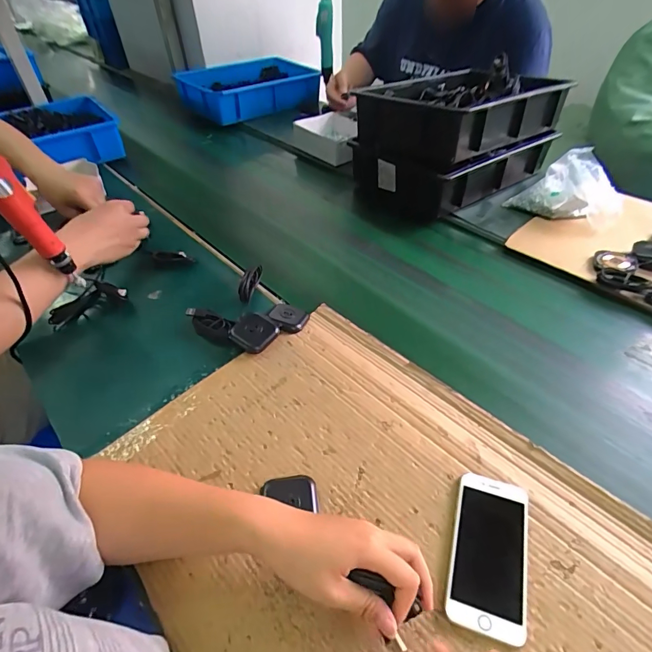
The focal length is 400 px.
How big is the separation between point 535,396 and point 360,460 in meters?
0.261

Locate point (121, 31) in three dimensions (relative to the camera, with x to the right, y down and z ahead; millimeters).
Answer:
(-886, -1274, 1746)

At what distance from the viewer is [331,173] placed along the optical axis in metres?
1.022

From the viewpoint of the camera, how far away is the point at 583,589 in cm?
35.8

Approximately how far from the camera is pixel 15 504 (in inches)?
10.77

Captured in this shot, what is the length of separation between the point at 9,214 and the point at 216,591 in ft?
1.661

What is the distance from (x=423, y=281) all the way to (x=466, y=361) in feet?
0.517

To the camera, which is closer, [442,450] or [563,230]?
[442,450]

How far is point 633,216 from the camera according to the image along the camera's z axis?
817 millimetres

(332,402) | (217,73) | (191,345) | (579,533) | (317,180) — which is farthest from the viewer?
(217,73)

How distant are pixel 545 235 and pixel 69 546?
0.830 meters

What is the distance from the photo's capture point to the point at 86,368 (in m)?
0.595

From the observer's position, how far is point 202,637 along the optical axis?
344 mm

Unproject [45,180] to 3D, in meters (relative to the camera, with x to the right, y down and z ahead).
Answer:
(-0.542, -0.281, 0.781)

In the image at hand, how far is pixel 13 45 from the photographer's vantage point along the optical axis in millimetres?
1131

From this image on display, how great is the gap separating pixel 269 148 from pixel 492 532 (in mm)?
1113

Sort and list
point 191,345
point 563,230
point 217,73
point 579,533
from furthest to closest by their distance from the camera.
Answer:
point 217,73
point 563,230
point 191,345
point 579,533

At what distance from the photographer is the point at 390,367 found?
1.781ft

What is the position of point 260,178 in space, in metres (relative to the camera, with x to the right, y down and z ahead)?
(-0.164, -0.370, 1.010)

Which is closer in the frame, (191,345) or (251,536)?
(251,536)

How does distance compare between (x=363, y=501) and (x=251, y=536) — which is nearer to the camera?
(x=251, y=536)

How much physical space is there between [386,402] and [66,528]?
340 millimetres

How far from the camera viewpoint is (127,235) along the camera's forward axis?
2.262 feet
